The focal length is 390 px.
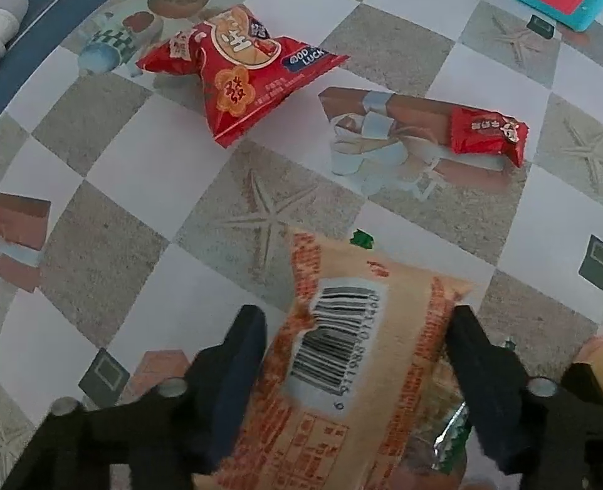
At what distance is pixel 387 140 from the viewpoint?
0.590 feet

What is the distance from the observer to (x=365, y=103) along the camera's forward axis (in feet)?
0.613

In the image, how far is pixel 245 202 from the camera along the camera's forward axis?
0.174m

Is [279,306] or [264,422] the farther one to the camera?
[279,306]

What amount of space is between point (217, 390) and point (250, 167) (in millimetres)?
121

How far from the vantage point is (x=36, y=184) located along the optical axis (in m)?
0.184

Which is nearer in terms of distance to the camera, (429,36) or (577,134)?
(577,134)

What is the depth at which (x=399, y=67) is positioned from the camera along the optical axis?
0.635ft

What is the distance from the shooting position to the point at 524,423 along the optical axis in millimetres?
66

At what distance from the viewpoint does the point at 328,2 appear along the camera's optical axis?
213 millimetres

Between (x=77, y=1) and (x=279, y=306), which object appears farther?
(x=77, y=1)

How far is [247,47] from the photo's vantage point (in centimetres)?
14.9

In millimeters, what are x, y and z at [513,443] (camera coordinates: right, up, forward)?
(41, -42, 62)

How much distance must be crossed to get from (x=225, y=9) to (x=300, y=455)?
0.247 m

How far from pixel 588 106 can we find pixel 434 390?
20.1 cm

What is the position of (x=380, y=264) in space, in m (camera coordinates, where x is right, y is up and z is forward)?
(0.023, -0.006, 0.112)

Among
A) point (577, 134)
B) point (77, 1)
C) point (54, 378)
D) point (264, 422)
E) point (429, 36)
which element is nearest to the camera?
point (264, 422)

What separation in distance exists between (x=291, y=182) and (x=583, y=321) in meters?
0.158

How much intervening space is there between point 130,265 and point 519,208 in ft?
0.618

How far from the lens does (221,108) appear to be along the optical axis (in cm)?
14.8

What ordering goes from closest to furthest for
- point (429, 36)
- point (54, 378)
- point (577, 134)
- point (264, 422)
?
1. point (264, 422)
2. point (54, 378)
3. point (577, 134)
4. point (429, 36)

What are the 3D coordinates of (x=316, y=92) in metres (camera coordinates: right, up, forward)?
(0.006, 0.079, 0.190)

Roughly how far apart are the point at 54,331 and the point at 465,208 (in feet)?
0.686
